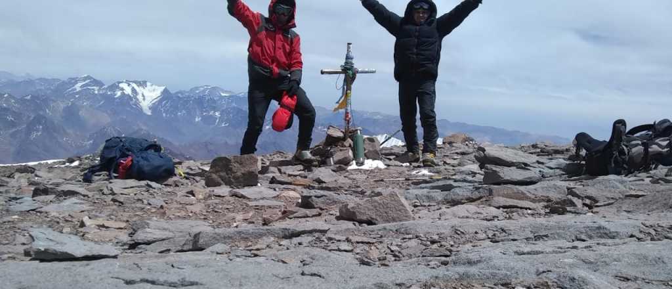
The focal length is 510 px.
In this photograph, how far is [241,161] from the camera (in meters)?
6.57

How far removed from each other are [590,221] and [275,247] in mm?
2153

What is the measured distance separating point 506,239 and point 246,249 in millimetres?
1653

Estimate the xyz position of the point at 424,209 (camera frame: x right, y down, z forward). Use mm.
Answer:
(799, 591, 4609)

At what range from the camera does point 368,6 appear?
7.97 meters

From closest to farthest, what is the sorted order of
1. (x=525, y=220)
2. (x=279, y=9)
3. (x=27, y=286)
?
1. (x=27, y=286)
2. (x=525, y=220)
3. (x=279, y=9)

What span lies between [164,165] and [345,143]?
10.9 feet

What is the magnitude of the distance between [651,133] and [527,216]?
4.09 metres

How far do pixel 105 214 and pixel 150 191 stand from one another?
1169 mm

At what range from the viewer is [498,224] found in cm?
354

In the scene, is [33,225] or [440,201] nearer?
[33,225]

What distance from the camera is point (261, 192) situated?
5883mm

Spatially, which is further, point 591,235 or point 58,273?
point 591,235

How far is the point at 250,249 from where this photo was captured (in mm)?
3252

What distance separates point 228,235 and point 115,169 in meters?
4.22

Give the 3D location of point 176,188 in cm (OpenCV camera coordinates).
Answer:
(-199, 55, 635)

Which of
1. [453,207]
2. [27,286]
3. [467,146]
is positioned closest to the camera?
[27,286]

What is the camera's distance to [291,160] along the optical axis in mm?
8609

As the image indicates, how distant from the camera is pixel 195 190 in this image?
596cm

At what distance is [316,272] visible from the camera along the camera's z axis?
2.62 metres

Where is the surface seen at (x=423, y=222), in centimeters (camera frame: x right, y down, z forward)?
(63, 56, 365)

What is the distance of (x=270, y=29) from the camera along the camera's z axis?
7.23 metres

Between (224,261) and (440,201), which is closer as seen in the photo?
(224,261)
